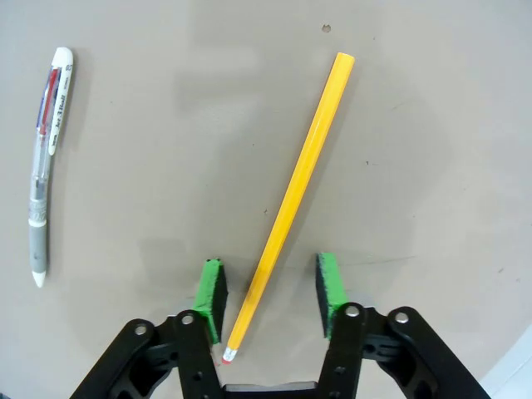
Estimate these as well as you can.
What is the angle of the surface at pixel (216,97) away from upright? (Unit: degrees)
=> 90°
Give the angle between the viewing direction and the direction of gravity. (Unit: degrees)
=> 24°
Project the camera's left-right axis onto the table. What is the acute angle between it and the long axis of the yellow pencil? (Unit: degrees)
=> 72°
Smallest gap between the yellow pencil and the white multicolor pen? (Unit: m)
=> 0.11 meters
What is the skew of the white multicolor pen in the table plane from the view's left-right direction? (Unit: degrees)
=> 65°
